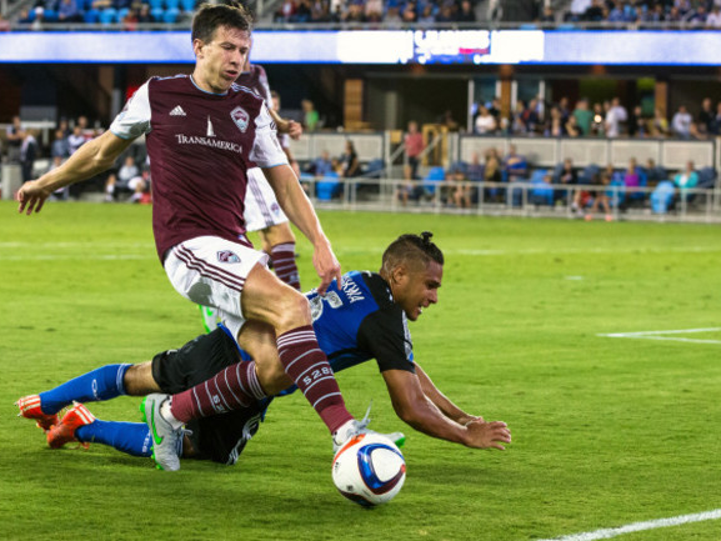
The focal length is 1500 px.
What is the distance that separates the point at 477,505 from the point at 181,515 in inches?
45.7

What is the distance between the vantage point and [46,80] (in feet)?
173

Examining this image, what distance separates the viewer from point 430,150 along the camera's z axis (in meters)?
41.9

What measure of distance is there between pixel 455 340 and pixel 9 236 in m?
14.1

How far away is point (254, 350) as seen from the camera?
6.14 meters

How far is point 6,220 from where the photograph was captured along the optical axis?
29.1 meters

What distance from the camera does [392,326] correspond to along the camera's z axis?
6.11 meters

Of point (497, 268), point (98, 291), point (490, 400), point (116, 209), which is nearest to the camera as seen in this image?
point (490, 400)

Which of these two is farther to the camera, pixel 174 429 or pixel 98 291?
pixel 98 291

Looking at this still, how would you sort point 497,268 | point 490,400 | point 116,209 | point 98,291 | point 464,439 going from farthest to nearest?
1. point 116,209
2. point 497,268
3. point 98,291
4. point 490,400
5. point 464,439

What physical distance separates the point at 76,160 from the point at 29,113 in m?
48.1

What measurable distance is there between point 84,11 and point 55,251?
98.9ft

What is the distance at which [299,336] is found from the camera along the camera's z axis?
5877 millimetres

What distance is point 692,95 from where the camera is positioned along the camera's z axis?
141 feet

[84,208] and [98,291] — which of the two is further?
[84,208]

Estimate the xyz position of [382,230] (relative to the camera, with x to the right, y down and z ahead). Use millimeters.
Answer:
(433, -769, 28896)

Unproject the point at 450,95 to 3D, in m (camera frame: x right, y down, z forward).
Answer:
(2.84, -5.52, 47.43)

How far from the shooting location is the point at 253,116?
6.61 metres

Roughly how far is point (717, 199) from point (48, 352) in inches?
1051

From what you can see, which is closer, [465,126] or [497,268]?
[497,268]

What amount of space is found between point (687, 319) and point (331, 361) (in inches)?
319

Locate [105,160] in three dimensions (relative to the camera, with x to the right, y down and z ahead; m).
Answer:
(-1.12, -0.48, 6.61)

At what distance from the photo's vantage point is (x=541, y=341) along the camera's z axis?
11.8m
